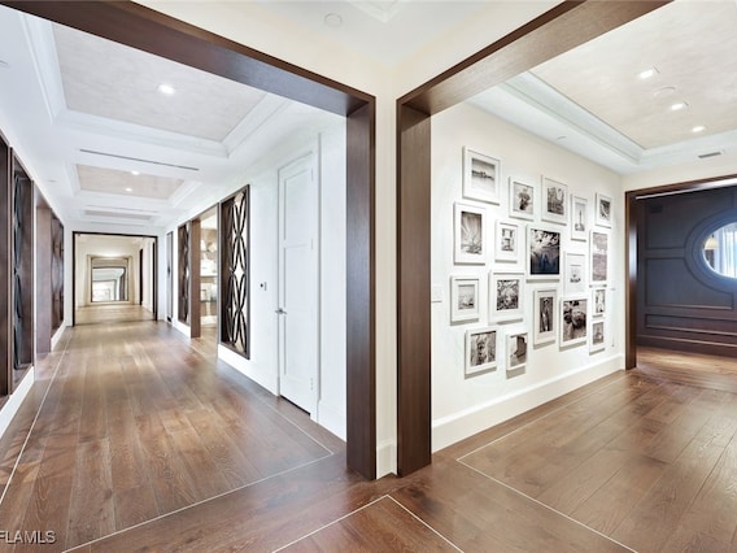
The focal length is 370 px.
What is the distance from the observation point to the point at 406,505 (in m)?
2.08

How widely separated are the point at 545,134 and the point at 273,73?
2.82 m

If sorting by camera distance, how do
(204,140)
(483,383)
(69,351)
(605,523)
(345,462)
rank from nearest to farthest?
1. (605,523)
2. (345,462)
3. (483,383)
4. (204,140)
5. (69,351)

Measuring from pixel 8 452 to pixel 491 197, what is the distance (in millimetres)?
4223

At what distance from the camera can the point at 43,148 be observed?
4097 millimetres

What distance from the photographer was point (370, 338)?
7.60 ft

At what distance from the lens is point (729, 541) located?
174cm

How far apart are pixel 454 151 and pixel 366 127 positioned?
0.90 m

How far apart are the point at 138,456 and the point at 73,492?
1.47ft

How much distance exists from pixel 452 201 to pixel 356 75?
1169 mm

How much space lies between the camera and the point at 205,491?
2267 millimetres

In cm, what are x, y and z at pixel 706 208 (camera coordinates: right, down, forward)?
(567, -114, 594)

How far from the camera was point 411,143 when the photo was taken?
94.8 inches

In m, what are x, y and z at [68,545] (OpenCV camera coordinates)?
(-1.45, 1.30, 1.83)

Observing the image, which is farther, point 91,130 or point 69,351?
point 69,351

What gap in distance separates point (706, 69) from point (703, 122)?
124 centimetres

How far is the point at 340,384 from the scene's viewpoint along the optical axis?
294 cm

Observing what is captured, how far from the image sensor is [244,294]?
5042mm

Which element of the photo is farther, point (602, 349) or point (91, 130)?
point (602, 349)

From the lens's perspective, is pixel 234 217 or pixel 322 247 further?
pixel 234 217

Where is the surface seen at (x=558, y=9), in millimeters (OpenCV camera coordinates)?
(798, -1117, 1506)

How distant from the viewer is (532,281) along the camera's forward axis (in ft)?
11.8

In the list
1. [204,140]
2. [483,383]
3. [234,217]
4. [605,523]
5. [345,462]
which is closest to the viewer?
[605,523]
